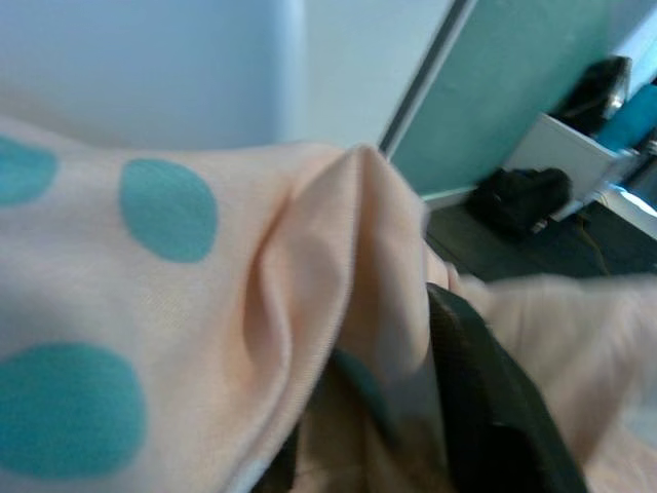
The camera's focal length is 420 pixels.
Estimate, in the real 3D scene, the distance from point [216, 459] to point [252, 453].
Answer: Around 0.5 centimeters.
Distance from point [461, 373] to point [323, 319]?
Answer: Around 2.8 centimeters.
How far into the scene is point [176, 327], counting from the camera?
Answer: Somewhere near 6.3 centimeters.
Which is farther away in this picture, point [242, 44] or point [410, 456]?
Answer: point [242, 44]
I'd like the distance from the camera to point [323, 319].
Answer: It's roughly 7.4 centimeters from the lens.
